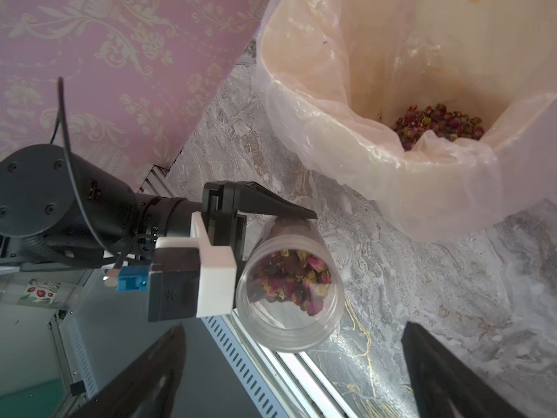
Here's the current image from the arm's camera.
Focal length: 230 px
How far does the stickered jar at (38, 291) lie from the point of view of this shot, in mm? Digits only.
662
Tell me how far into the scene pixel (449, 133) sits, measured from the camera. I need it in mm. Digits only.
328
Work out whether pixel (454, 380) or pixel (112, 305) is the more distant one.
pixel (112, 305)
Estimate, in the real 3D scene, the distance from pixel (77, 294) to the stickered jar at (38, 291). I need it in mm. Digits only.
89
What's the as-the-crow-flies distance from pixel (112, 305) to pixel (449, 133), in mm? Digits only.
838
